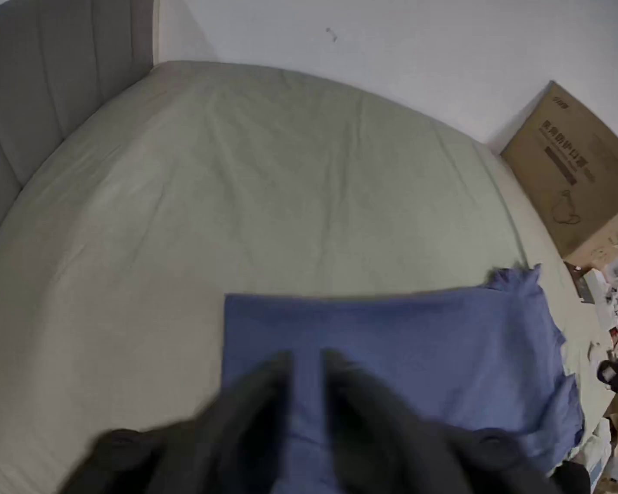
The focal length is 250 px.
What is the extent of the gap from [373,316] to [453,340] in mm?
125

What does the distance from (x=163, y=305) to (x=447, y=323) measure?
341 millimetres

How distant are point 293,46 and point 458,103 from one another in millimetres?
651

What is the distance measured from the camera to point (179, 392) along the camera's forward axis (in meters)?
0.175

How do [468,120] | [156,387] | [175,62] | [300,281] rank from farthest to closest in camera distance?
1. [468,120]
2. [175,62]
3. [300,281]
4. [156,387]

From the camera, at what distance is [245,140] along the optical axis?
394 millimetres

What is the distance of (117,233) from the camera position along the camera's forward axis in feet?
0.787

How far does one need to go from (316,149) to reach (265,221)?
20.4 centimetres

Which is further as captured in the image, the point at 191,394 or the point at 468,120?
the point at 468,120

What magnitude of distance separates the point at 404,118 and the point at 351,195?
497mm

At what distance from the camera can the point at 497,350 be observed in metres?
0.279

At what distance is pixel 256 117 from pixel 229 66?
1.290 ft

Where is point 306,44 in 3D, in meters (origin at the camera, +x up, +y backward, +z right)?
(0.656, -0.623, -0.006)

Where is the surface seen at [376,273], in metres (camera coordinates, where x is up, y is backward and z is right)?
(-0.034, -0.304, 0.086)

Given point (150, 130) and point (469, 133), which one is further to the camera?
point (469, 133)

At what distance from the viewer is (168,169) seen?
1.032ft

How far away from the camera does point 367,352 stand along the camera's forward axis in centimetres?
24.0

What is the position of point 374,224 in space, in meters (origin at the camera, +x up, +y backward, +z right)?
(0.033, -0.353, 0.097)

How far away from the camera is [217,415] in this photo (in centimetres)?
5.8

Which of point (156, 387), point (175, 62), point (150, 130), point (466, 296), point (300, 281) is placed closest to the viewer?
point (156, 387)

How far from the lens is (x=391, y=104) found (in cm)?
72.9

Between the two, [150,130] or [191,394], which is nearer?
[191,394]

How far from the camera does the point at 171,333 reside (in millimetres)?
203
